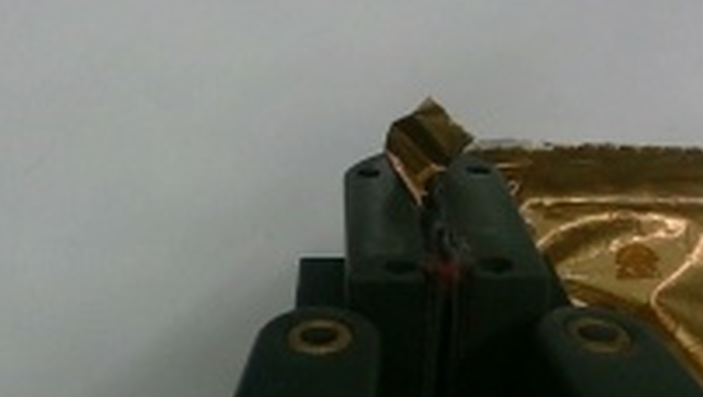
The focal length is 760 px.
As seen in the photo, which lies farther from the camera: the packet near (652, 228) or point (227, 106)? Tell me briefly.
Point (227, 106) is deeper.

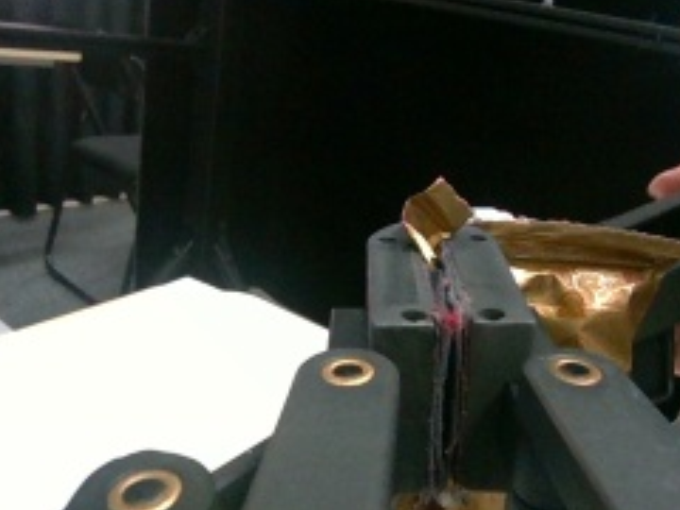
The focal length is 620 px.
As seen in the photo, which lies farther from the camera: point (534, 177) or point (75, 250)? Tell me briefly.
Point (75, 250) is deeper.

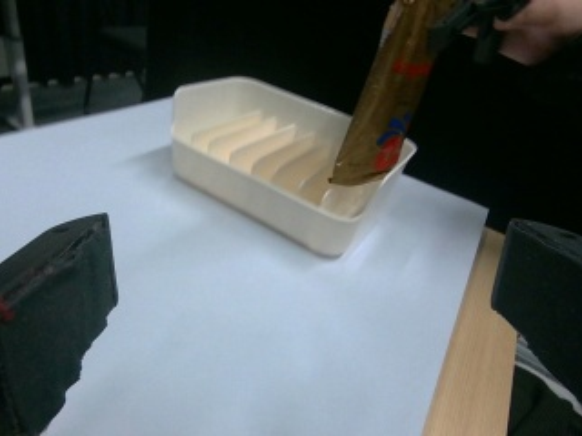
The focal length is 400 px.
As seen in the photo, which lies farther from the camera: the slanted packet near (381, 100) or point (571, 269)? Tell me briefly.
The slanted packet near (381, 100) is deeper.

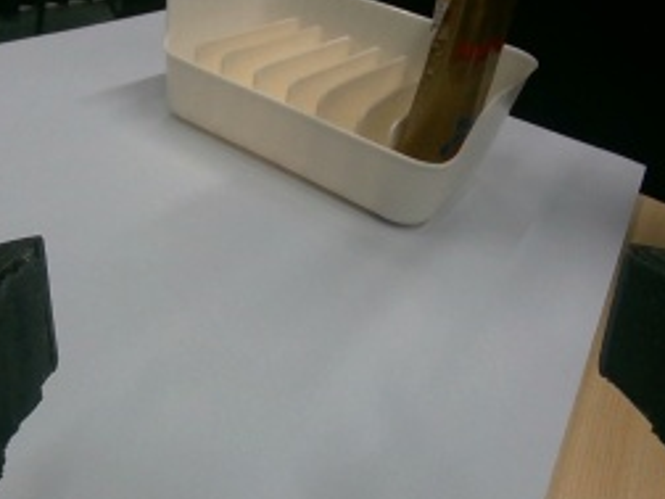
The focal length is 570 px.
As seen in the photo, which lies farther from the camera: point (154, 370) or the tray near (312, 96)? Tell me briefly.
The tray near (312, 96) is deeper.

